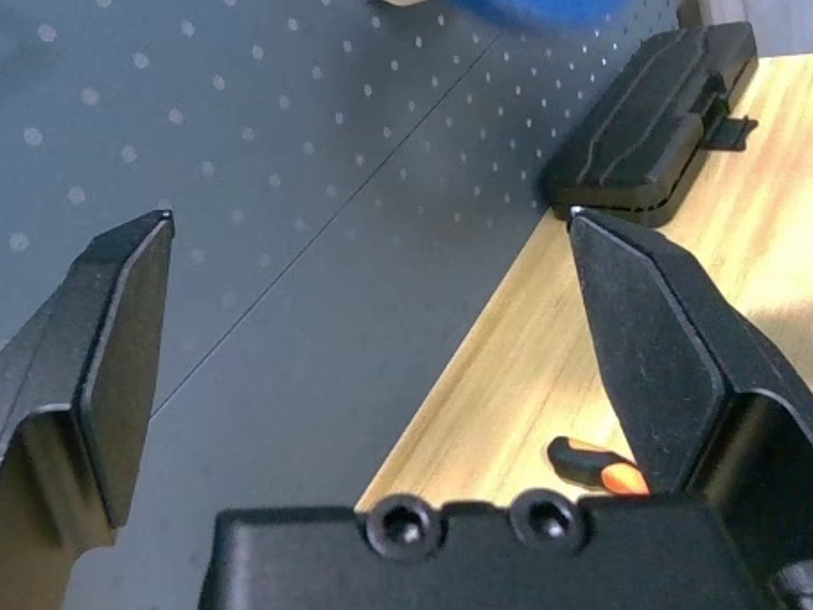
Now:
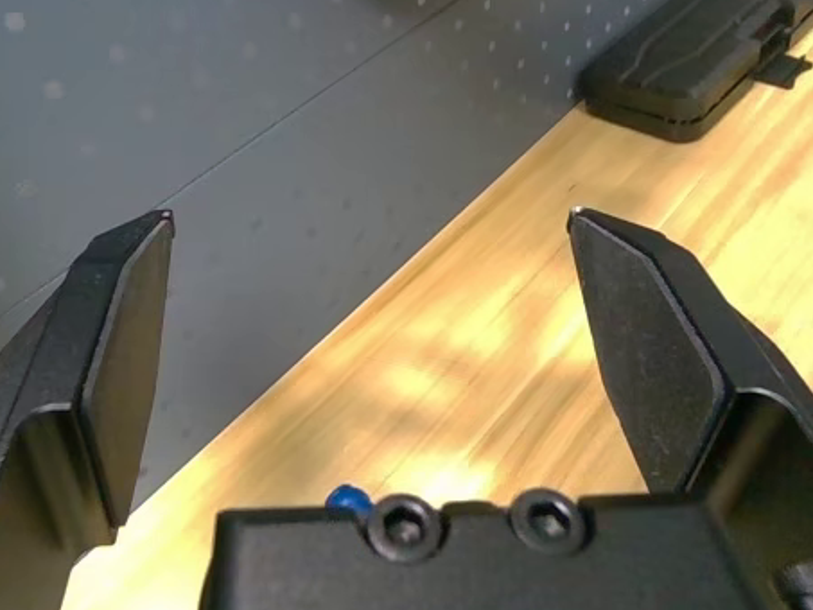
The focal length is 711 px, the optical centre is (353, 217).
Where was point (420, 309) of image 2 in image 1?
[438, 463]
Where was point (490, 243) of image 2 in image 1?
[493, 374]
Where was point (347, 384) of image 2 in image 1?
hidden
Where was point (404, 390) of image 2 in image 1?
hidden
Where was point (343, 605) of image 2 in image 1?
on the gripper
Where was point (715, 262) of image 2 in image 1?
hidden
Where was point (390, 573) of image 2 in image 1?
on the gripper
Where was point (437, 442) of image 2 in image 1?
out of view
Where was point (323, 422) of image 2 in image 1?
out of view
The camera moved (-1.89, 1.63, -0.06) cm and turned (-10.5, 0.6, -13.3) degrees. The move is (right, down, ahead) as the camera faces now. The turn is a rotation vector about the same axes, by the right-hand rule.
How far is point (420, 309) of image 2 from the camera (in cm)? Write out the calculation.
Match in image 1: (438, 463)
Lens distortion: small
With the camera's turn undone = (438, 463) rotated by (10.5, -0.6, 13.3) degrees = (385, 337)
Parallax in x = 385 − 420 = -35 px
Pixels from centre = 385 − 353 = 32 px
Depth = (focal length × move right − pixels from centre × move ahead) / parallax = (711 × (-1.89) − 32 × (-0.06)) / (-35) = (-1343.79 − (-1.92)) / (-35) = -1341.87 / (-35) = 38.3 cm
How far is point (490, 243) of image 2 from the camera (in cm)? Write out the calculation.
Match in image 1: (493, 374)
Lens distortion: small
With the camera's turn undone = (493, 374) rotated by (10.5, -0.6, 13.3) degrees = (458, 268)
Parallax in x = 458 − 490 = -32 px
Pixels from centre = 458 − 353 = 105 px
Depth = (focal length × move right − pixels from centre × move ahead) / parallax = (711 × (-1.89) − 105 × (-0.06)) / (-32) = (-1343.79 − (-6.3)) / (-32) = -1337.49 / (-32) = 41.8 cm
